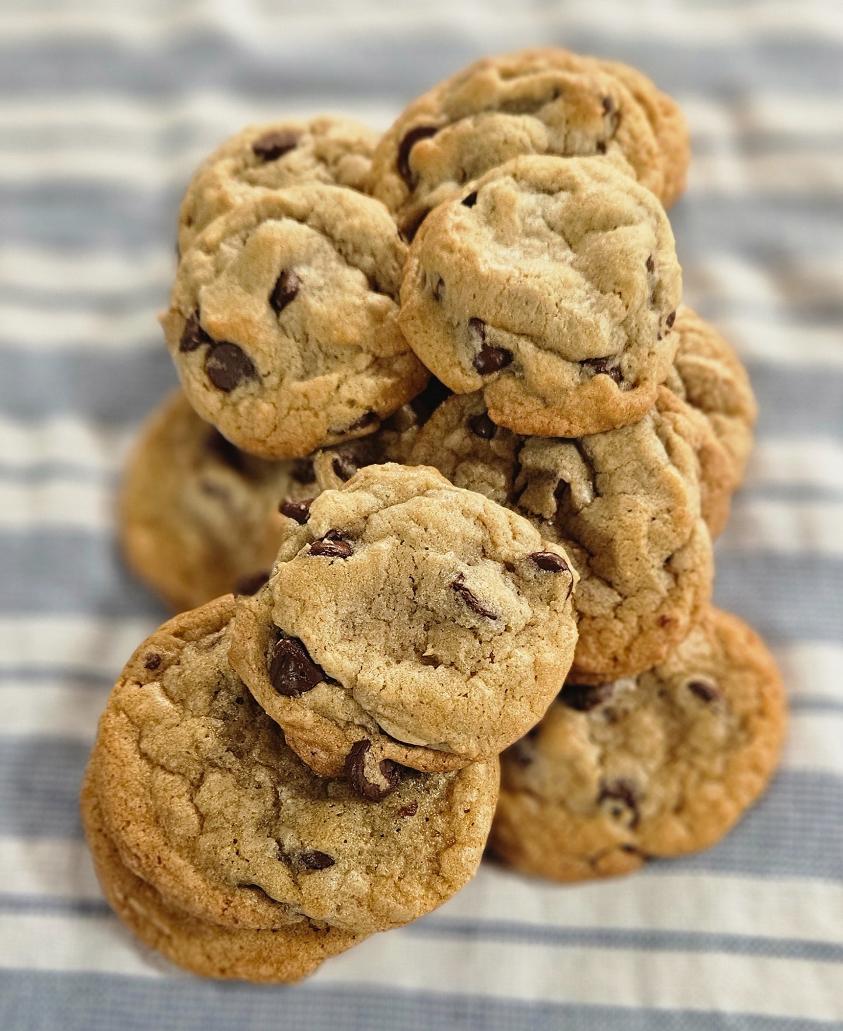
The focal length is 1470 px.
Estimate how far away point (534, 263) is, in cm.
27.5
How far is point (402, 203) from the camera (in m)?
0.300
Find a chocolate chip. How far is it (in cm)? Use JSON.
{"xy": [293, 668], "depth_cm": 25.7}
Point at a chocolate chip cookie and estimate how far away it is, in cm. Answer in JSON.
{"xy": [268, 802], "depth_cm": 27.6}
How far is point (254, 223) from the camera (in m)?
0.293
